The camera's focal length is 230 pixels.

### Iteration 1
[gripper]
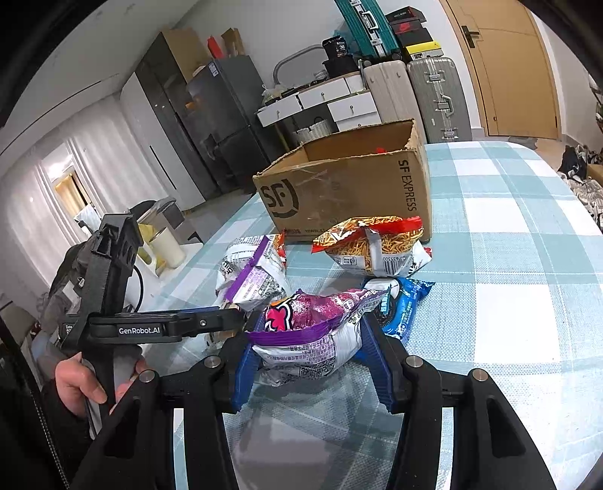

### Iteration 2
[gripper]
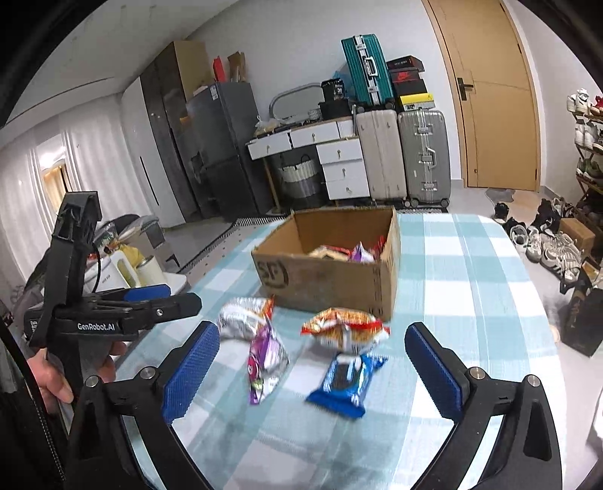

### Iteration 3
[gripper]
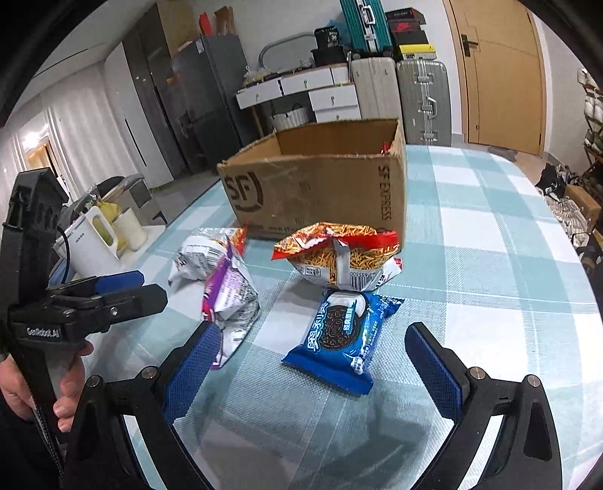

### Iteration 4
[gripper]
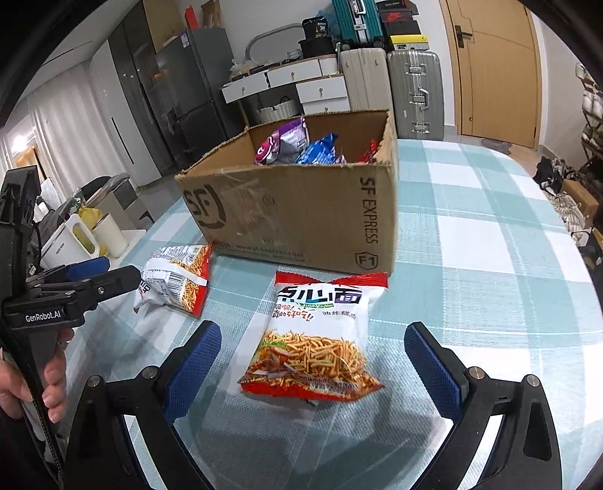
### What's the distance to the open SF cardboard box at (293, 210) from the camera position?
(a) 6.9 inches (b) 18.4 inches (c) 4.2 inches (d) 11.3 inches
(a)

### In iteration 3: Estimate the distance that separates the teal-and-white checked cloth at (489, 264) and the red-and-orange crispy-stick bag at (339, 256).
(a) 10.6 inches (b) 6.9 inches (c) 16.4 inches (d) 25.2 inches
(b)

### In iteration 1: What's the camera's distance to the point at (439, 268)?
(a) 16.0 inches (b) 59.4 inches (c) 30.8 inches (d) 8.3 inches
(d)

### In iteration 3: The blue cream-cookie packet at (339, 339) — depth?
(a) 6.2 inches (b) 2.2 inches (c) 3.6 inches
(a)

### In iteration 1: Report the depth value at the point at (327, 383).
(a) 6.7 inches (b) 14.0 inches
(a)

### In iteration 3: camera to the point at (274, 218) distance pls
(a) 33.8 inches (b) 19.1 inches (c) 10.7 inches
(c)

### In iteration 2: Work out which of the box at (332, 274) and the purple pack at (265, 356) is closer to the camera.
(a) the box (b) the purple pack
(b)

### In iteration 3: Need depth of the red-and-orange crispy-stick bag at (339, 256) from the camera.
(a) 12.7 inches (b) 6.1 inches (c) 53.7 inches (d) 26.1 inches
(b)

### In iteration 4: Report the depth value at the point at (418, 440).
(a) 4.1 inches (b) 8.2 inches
(a)

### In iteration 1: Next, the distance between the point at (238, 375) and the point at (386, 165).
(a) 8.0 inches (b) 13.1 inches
(a)

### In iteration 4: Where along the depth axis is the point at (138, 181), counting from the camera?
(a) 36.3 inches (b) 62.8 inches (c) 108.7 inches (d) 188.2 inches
(c)

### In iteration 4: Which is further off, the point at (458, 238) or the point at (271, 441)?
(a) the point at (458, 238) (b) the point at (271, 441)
(a)

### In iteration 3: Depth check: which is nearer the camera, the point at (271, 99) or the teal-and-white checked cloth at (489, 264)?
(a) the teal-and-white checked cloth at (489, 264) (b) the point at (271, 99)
(a)

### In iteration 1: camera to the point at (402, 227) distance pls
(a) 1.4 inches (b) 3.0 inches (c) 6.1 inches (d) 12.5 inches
(c)

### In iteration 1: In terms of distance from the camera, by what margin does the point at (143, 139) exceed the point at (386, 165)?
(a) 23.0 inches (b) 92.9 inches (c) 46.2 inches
(b)

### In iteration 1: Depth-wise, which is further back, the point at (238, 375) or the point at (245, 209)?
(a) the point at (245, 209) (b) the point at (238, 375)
(a)

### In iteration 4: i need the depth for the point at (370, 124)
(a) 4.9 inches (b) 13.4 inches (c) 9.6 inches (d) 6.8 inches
(c)

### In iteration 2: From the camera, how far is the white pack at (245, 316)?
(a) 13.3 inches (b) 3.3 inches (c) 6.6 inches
(a)

